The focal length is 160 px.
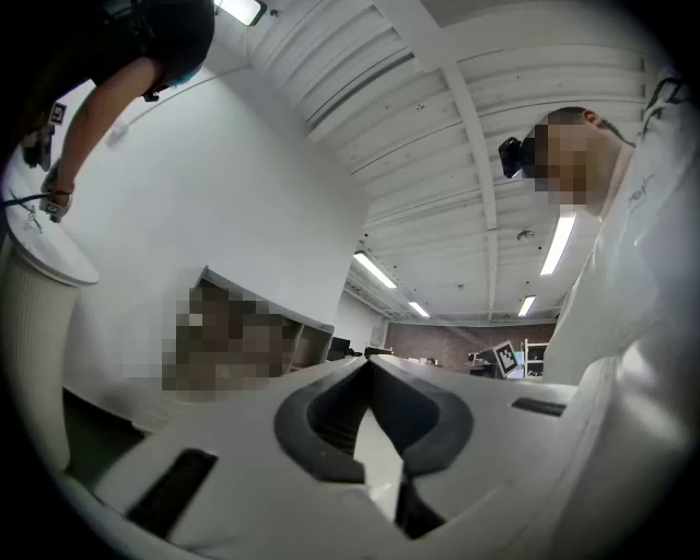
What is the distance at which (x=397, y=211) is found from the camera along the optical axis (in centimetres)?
199.0

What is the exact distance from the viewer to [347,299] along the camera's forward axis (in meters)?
4.802

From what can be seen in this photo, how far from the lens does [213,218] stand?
703 millimetres

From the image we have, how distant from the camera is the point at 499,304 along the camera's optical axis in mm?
3436

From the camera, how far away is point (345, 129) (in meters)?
1.210

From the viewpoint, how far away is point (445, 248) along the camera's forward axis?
2.346 metres

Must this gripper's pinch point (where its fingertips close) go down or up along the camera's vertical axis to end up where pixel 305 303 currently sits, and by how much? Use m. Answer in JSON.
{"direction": "down", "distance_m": 0.135}

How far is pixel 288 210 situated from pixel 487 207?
5.950 ft

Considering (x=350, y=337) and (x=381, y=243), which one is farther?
(x=350, y=337)

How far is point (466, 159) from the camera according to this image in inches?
45.14

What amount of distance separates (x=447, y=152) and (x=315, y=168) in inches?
46.90

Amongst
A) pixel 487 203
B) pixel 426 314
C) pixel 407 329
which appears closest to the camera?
pixel 487 203

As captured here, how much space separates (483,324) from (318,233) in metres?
5.218

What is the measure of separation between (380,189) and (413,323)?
4.830m

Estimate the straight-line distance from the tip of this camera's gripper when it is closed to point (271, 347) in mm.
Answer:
1030

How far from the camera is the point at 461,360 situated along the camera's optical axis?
4.086 meters

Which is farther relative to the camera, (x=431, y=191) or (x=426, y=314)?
(x=426, y=314)

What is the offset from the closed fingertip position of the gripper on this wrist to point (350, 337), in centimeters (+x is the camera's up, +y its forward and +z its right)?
(-174.9, 464.9, -22.9)

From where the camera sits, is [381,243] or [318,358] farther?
[381,243]

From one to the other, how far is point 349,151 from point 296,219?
95.0cm

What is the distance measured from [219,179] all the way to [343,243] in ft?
3.466

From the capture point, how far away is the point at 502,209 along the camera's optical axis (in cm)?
142.9

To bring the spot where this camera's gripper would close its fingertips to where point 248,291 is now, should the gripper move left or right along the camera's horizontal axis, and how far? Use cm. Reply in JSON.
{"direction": "left", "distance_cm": 63.5}

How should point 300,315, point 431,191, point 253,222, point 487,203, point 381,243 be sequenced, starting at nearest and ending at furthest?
point 253,222, point 300,315, point 487,203, point 431,191, point 381,243

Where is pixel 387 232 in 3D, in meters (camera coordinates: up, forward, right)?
(0.672, 2.396, 0.444)

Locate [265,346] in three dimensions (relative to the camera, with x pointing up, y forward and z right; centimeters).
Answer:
(-41.6, 87.6, -55.8)

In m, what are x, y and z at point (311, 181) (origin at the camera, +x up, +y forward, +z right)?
(0.796, 1.222, -0.386)
